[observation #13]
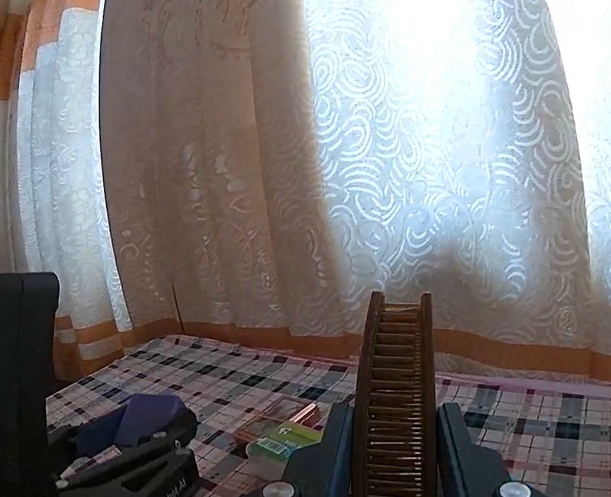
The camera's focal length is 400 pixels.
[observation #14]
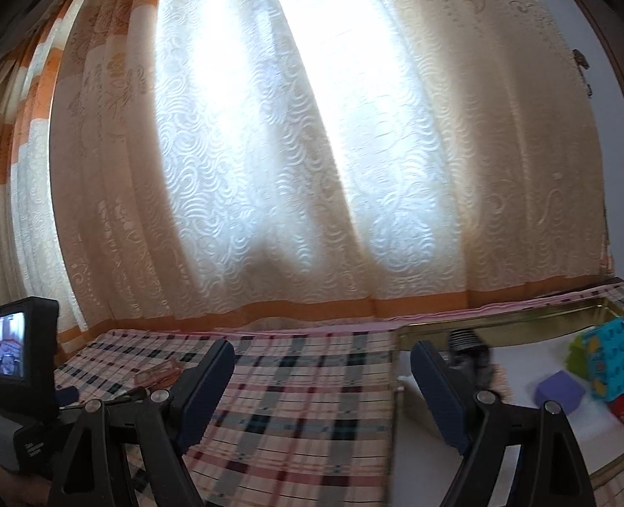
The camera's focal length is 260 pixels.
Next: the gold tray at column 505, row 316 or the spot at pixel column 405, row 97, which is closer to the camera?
Between the spot at pixel column 405, row 97 and the gold tray at column 505, row 316, the nearer to the camera turns out to be the gold tray at column 505, row 316.
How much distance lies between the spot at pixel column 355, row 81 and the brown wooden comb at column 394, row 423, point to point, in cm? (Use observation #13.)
The segment joining the spot at pixel column 355, row 81 and the brown wooden comb at column 394, row 423 has a length of 36.5 cm.
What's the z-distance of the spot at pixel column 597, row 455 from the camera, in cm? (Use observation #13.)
Seen from the camera, the spot at pixel column 597, row 455 lies at a depth of 21.3 cm.
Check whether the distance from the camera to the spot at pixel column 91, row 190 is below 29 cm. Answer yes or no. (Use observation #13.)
no
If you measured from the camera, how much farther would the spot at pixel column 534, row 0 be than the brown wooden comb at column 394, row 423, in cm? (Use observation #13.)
Compared with the brown wooden comb at column 394, row 423, the spot at pixel column 534, row 0 is farther from the lens by 16.2 cm.
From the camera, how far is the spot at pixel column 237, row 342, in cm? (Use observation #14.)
Along the camera's viewing axis, the spot at pixel column 237, row 342 is 37.4 cm out.
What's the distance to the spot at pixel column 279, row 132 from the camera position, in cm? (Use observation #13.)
The depth of the spot at pixel column 279, row 132 is 44.0 cm.
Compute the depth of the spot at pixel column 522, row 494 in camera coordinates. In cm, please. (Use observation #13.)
Relative to the camera, the spot at pixel column 522, row 494 sits at a depth of 6.1 cm.
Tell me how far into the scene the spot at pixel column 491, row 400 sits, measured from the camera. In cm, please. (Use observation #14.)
The range from the camera to the spot at pixel column 491, row 400 is 5.9 cm.
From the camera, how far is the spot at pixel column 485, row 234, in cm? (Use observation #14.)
The spot at pixel column 485, row 234 lies at roughly 30.5 cm from the camera.
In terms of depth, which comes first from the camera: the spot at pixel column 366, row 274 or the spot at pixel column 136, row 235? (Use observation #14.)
Of the spot at pixel column 366, row 274 and the spot at pixel column 136, row 235, the one in front from the camera's view is the spot at pixel column 366, row 274.
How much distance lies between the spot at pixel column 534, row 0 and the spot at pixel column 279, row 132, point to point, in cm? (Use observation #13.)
The 3D distance between the spot at pixel column 534, row 0 and the spot at pixel column 279, row 132 comes to 29.5 cm.
